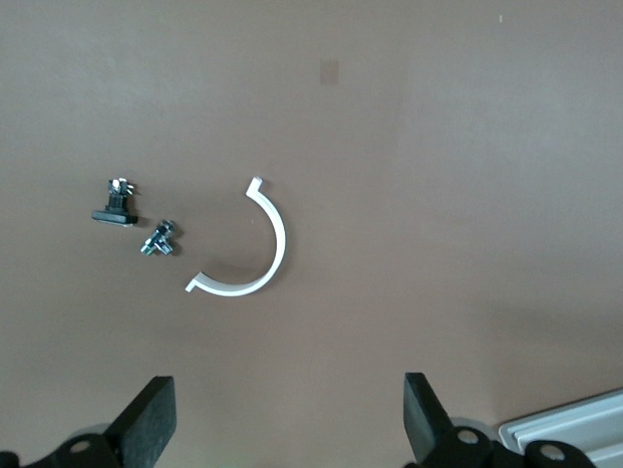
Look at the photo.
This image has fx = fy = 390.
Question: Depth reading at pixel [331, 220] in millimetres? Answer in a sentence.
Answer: The image puts pixel [331, 220] at a depth of 538 mm.

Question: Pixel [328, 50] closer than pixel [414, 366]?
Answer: yes

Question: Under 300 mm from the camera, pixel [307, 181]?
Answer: no

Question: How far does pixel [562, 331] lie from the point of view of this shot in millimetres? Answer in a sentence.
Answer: Pixel [562, 331] sits 538 mm from the camera.

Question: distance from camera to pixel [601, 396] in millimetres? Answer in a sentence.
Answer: From where the picture was taken, pixel [601, 396] is about 551 mm away.

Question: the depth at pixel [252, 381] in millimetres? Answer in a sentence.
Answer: From the lens, pixel [252, 381] is about 605 mm away.

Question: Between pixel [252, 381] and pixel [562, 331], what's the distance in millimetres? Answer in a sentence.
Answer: Pixel [252, 381] and pixel [562, 331] are 460 mm apart.

